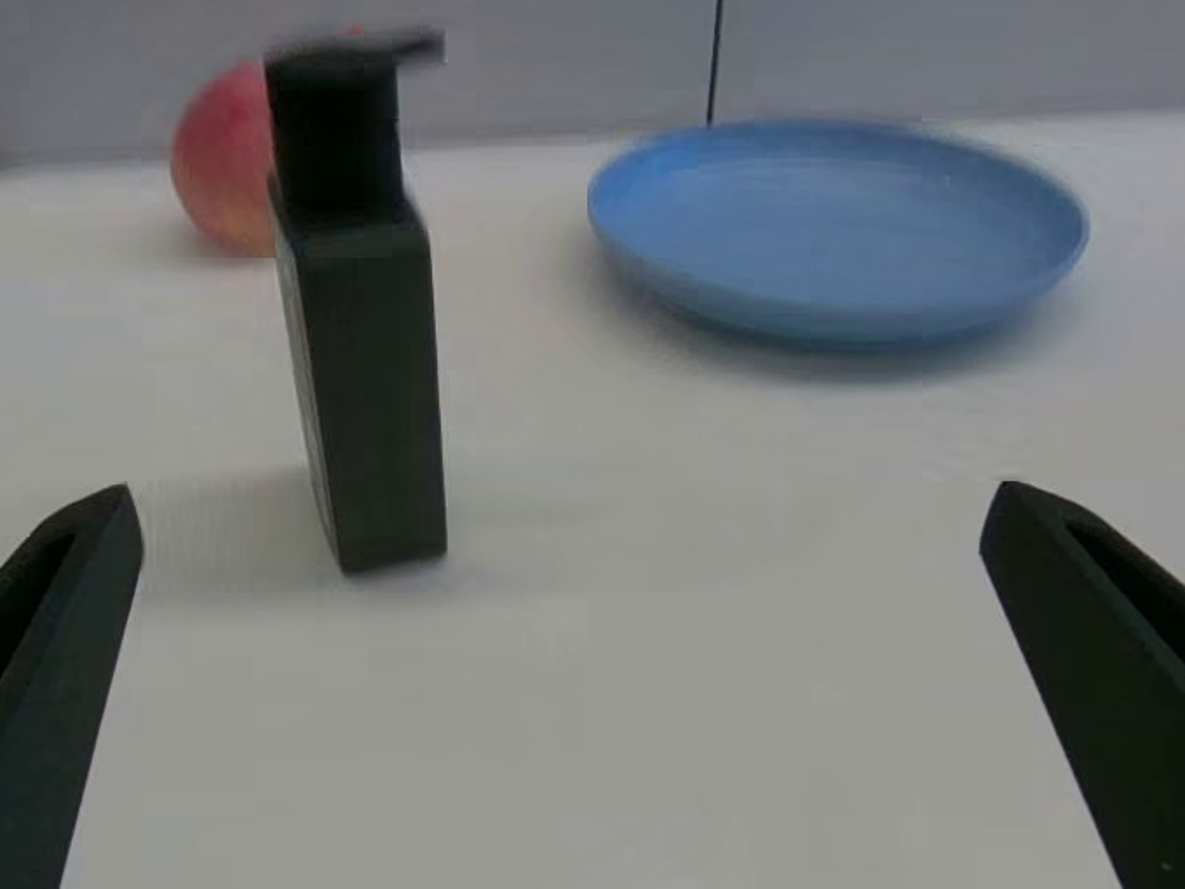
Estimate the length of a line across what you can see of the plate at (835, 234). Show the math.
Real span ~ 19.4 cm
Edges: (593, 222), (1082, 247)
Apparent span = sqrt((1082 - 593)**2 + (247 - 222)**2) = 490 px
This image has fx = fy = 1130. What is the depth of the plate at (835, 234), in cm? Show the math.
Depth = focal length * real span / apparent span = 1130 * 19.4 / 490 = 44.7 cm
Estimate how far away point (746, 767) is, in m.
0.270
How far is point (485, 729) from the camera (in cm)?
28.2
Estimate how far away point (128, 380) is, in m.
0.425
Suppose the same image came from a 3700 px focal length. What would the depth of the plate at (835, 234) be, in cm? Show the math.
Depth = focal length * real span / apparent span = 3700 * 19.4 / 490 = 146.5 cm
